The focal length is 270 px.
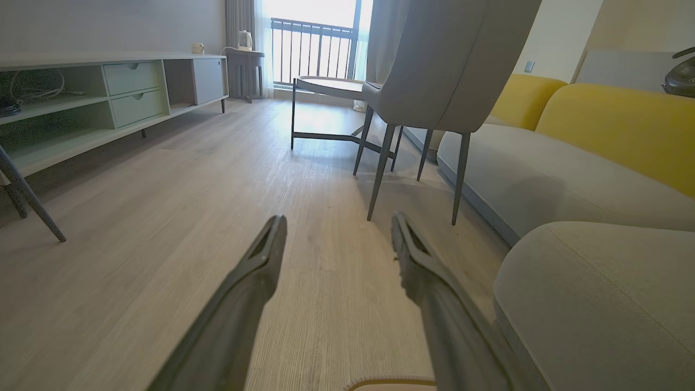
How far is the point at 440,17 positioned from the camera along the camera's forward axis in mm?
774

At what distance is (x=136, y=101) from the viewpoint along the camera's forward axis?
1.352 metres

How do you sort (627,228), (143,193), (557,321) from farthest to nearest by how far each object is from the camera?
(143,193)
(627,228)
(557,321)

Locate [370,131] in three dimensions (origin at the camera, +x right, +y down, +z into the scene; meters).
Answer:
(0.201, -0.454, 2.224)

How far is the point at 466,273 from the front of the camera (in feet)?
2.907

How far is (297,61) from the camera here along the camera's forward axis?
3658mm

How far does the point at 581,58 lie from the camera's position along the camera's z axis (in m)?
1.809

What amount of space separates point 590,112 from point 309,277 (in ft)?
5.545

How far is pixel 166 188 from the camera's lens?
1.180m

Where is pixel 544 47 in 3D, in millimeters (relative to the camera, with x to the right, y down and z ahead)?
(1664, -1156, 2152)

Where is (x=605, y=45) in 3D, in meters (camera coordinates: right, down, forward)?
(1.836, -0.992, 1.773)

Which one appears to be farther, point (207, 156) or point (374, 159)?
point (374, 159)

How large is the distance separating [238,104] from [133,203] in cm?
221.2

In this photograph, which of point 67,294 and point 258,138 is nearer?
point 67,294

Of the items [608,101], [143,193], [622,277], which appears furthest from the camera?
[608,101]

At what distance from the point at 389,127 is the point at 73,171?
4.900ft

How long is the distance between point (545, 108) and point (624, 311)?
5.723ft

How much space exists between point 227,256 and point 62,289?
0.415 m

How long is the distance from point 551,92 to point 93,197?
2.608 metres

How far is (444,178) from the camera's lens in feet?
5.440

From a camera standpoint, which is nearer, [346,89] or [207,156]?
[346,89]

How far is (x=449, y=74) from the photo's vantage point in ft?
2.836

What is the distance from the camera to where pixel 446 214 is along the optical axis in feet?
4.100
